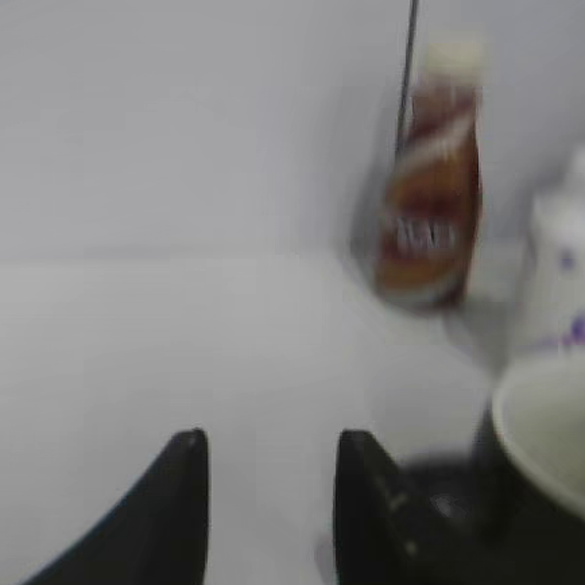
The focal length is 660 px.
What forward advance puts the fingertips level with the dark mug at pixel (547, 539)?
The dark mug at pixel (547, 539) is 4.7 centimetres ahead.

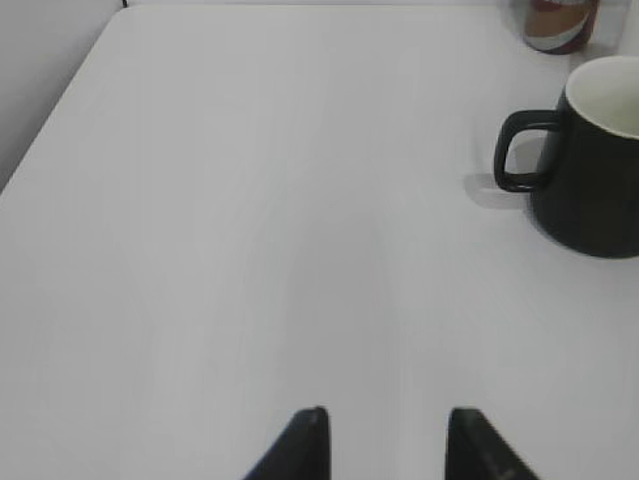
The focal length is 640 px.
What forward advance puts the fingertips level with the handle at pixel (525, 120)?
The handle at pixel (525, 120) is 29.0 centimetres ahead.

